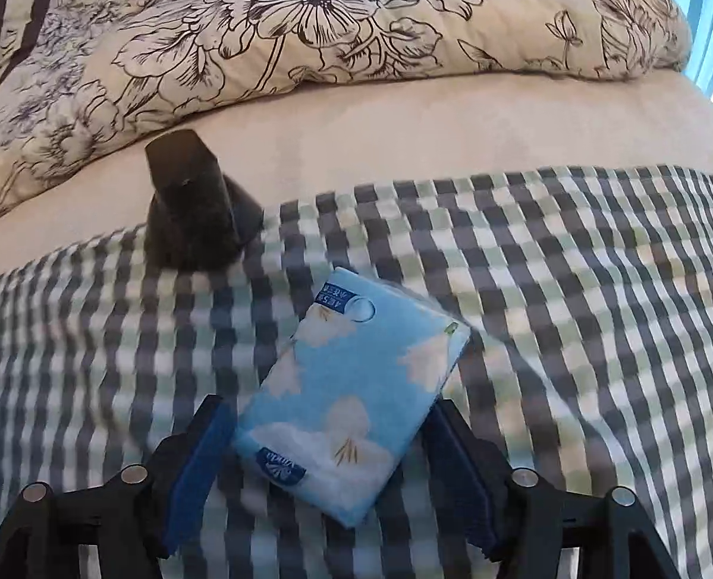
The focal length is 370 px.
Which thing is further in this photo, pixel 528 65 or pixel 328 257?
pixel 528 65

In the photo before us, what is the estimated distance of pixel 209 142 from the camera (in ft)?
0.726

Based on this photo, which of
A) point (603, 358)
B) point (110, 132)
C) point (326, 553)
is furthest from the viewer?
point (110, 132)

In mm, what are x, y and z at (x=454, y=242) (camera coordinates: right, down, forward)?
(41, -20, 149)

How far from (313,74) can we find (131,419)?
0.787 feet

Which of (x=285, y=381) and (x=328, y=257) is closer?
(x=285, y=381)

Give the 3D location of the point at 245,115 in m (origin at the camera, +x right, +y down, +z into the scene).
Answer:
(-0.078, -0.127, 0.236)

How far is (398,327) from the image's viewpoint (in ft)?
0.373

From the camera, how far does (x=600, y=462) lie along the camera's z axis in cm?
9.7

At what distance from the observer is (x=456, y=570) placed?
0.286ft

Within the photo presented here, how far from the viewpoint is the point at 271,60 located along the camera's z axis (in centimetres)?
21.0

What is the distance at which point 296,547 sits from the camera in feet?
0.317

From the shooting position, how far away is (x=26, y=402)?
12.6 centimetres

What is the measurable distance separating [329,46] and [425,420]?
0.231 m

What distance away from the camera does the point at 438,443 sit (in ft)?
0.321

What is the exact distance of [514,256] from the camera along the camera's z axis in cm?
14.6

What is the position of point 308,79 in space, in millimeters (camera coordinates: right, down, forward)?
(-32, -155, 237)

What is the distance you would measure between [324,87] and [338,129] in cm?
6.5

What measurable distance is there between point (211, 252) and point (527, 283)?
0.434 feet

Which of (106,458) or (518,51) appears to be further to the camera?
(518,51)

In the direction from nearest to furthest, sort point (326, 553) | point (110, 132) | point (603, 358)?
point (326, 553) → point (603, 358) → point (110, 132)

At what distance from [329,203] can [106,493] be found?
0.145 meters

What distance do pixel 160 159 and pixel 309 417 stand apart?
0.406 ft
